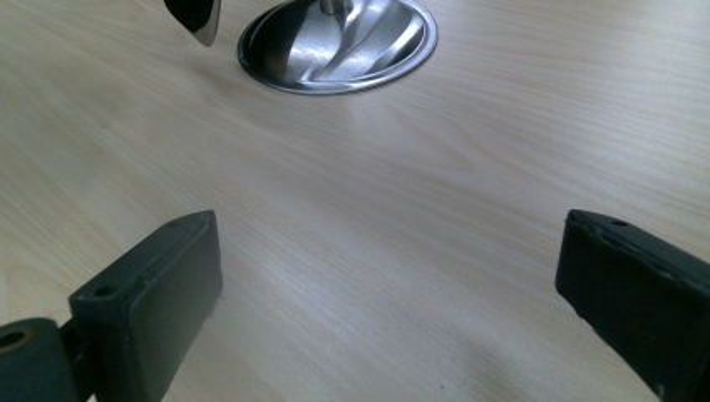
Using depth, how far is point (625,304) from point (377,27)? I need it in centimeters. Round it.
24 cm

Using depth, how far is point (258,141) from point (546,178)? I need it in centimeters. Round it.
15 cm

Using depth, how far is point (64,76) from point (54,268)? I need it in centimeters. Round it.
18 cm

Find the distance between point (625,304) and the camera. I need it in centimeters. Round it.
7 cm

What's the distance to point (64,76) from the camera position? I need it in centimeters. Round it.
27 cm

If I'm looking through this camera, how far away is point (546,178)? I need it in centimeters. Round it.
18 cm

